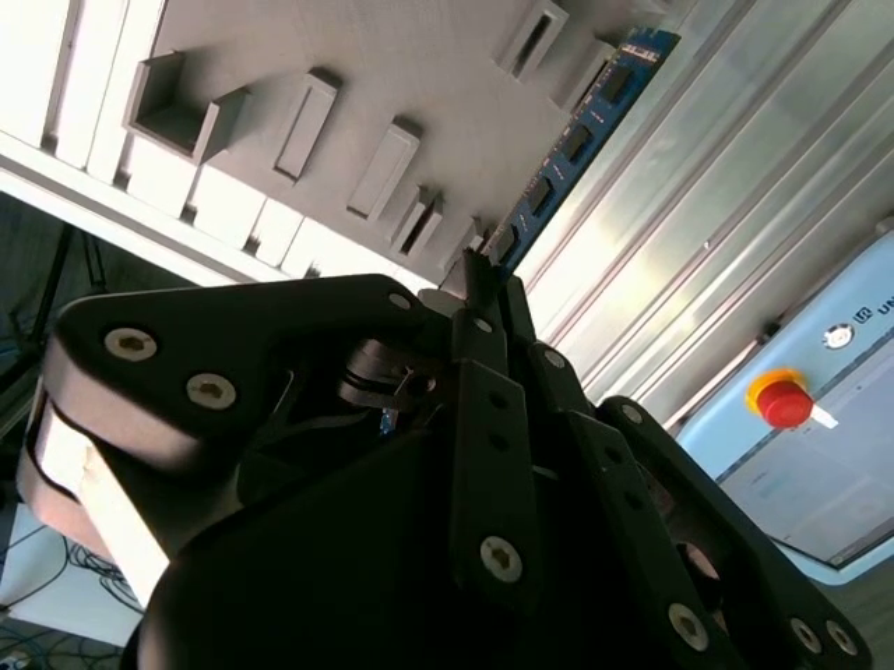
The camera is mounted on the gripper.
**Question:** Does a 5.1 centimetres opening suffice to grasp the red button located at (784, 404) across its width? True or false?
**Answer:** true

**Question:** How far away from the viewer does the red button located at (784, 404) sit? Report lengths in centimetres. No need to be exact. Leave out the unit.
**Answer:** 33

